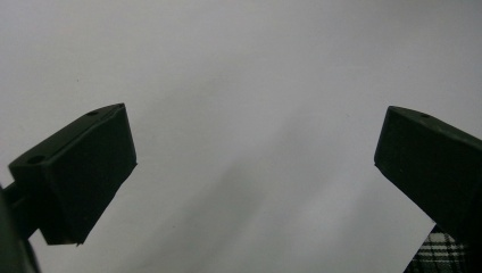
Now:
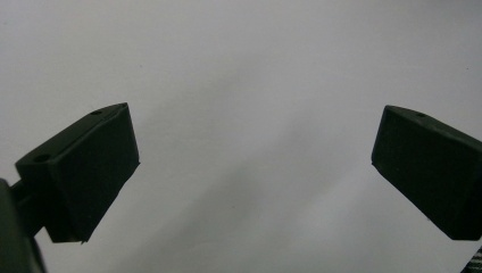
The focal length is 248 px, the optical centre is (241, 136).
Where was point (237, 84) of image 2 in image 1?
[179, 95]
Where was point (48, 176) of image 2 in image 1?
on the gripper
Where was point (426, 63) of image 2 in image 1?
[371, 63]
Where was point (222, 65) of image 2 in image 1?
[164, 76]
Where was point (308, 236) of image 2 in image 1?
[252, 252]
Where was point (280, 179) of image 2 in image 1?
[223, 193]
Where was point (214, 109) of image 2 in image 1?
[155, 124]
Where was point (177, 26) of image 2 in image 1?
[118, 36]
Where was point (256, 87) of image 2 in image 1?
[199, 97]
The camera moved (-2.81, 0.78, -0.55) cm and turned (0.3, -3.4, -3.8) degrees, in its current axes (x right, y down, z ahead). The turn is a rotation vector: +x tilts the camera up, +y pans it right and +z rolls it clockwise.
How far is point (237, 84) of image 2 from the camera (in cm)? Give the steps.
Match in image 1: (179, 95)
Lens distortion: small
Corrected for the turn = (179, 95) rotated by (-0.3, 3.4, 3.8) degrees = (197, 93)
Disparity in x = 197 − 237 = -40 px
Pixels from centre = 197 − 241 = -44 px
Depth = (focal length × move right − pixels from centre × move ahead) ÷ disparity = (248 × (-2.81) − (-44) × (-0.55)) ÷ (-40) = (-696.88 − 24.2) ÷ (-40) = -721.08 ÷ (-40) = 18.0 cm
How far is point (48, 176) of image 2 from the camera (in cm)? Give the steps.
Match in image 1: it moves with the camera, so can't triangulate
Estimated depth ≈ 5.6 cm
